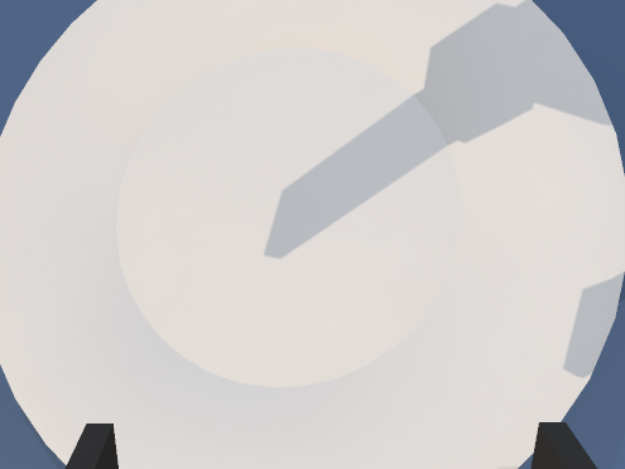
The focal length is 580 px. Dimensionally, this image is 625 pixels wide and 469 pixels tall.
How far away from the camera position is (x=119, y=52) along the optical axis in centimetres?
21.2

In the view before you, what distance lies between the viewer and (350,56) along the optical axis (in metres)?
0.21

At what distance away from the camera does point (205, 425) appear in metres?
0.18

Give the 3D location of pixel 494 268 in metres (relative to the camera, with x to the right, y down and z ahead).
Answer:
(0.056, 0.010, 0.181)

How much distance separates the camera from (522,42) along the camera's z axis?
0.621ft

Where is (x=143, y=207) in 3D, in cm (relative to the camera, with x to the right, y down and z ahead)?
(-6.1, -1.0, 20.6)

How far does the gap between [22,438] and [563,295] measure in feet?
0.60

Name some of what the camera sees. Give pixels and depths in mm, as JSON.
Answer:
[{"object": "plate", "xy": [304, 229], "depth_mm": 197}]

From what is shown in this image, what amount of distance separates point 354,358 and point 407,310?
0.074ft

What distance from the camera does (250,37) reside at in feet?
0.70

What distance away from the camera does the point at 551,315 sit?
0.17 meters

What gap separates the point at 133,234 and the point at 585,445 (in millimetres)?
159

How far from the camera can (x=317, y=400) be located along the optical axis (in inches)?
7.17

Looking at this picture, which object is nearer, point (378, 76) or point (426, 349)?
point (426, 349)

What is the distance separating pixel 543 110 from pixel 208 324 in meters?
0.13

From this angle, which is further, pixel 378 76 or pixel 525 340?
pixel 378 76

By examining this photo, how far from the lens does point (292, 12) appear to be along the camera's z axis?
21.0 centimetres
